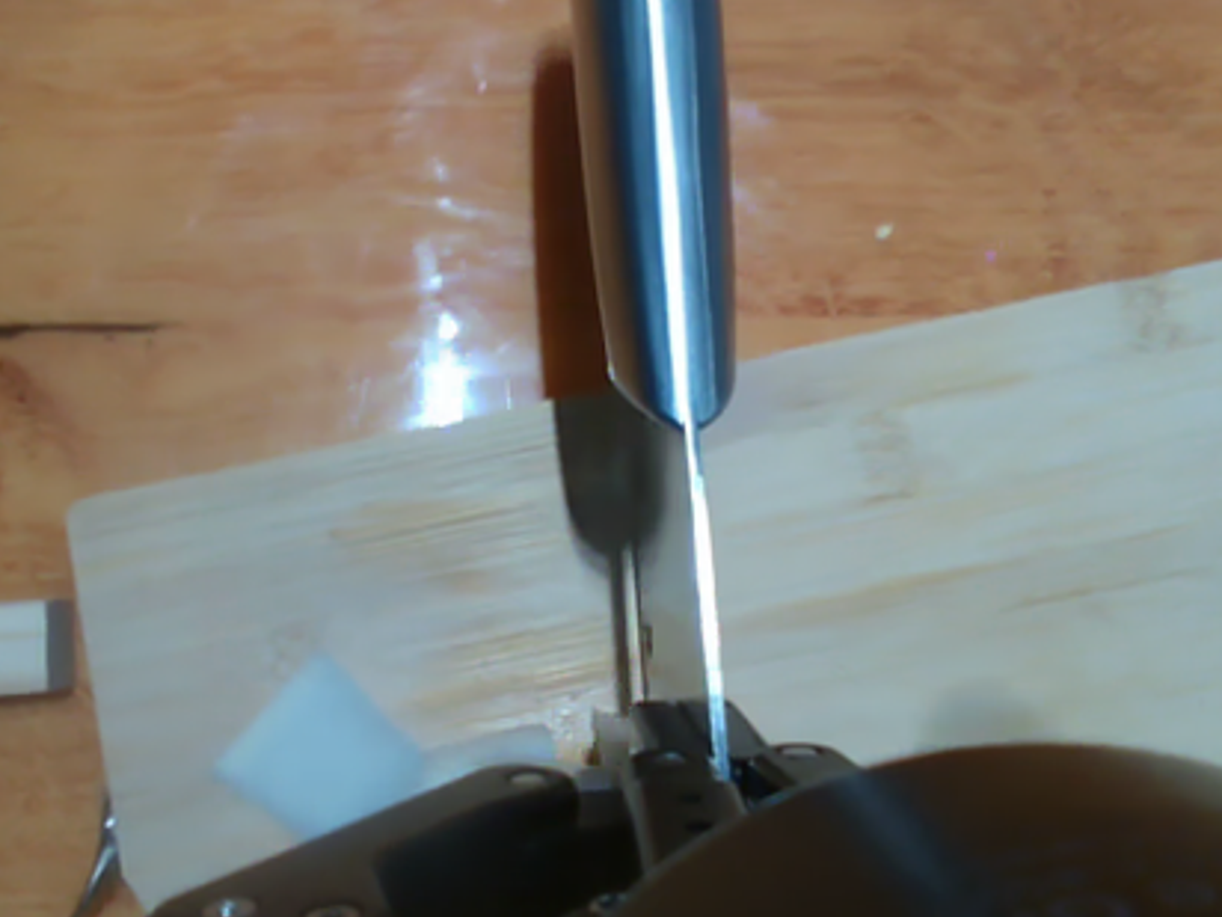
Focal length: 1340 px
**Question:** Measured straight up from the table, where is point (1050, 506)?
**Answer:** Its height is 1.8 cm.

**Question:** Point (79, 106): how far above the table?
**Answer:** Its height is 0.0 cm.

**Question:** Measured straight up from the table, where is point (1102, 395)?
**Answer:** Its height is 1.8 cm.

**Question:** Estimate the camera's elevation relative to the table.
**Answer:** It's 30.5 cm up.

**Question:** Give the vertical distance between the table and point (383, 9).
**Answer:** It's 0.0 cm up.

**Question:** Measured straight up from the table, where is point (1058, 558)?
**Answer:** Its height is 1.7 cm.

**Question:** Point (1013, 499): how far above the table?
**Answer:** It's 1.8 cm up.

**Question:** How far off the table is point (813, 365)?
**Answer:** Its height is 1.8 cm.

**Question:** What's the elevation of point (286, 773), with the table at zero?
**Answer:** It's 1.8 cm up.

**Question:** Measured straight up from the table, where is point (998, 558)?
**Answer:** Its height is 1.7 cm.

